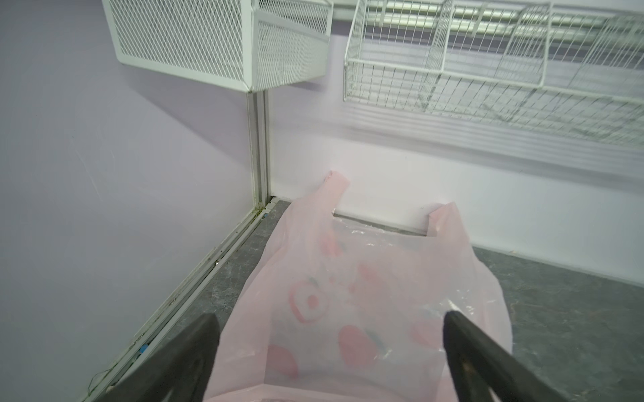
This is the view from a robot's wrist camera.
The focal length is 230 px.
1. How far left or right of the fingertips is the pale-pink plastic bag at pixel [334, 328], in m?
0.014 to the right
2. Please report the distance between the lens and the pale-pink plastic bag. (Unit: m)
0.317
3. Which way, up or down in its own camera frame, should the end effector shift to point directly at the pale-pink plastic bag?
down
